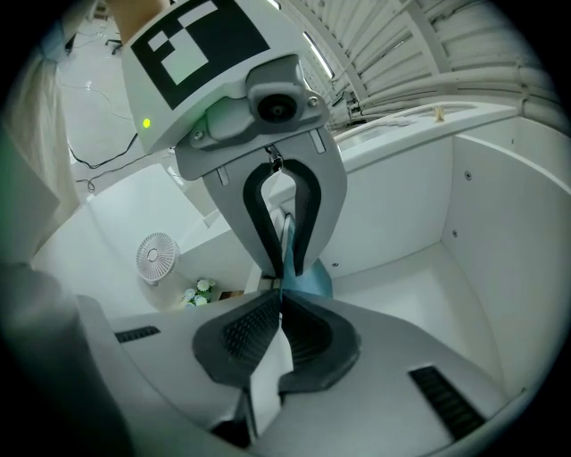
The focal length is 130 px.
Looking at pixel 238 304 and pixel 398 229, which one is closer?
pixel 238 304

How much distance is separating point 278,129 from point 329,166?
0.157ft

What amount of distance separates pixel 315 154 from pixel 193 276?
0.53m

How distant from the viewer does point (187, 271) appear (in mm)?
405

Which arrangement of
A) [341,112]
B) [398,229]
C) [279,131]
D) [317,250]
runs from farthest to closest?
1. [341,112]
2. [398,229]
3. [317,250]
4. [279,131]

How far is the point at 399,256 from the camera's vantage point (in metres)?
0.25

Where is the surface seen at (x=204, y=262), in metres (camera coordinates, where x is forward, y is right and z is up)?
(0.351, -0.227, -0.108)

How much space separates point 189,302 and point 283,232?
0.43 meters

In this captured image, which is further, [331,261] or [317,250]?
[331,261]

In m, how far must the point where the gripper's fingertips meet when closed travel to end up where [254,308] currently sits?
0.05

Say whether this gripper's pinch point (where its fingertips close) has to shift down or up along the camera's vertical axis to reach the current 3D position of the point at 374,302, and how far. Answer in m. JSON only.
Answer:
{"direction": "down", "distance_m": 0.109}

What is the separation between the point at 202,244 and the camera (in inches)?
11.79

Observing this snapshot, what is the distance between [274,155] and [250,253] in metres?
0.08

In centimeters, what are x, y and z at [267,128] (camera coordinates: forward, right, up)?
(8.0, -1.1, 6.6)

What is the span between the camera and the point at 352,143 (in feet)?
0.86

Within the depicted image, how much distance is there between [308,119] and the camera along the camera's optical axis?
80mm

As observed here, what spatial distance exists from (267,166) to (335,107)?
432.5 cm

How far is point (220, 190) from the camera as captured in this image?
101 mm

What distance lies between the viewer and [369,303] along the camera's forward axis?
233 millimetres

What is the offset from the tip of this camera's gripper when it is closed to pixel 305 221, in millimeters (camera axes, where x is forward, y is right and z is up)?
(6, 26, 56)

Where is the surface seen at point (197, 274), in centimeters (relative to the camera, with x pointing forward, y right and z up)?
(40.3, -29.4, -16.9)

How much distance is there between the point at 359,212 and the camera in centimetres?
20.2

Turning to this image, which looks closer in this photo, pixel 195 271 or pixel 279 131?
pixel 279 131

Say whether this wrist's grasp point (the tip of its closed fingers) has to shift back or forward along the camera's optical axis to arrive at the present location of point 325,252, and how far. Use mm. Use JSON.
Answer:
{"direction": "forward", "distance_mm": 158}

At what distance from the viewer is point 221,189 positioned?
0.331ft

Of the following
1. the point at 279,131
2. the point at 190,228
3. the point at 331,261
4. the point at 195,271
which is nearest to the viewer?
the point at 279,131

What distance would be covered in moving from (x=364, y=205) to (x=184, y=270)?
554 mm
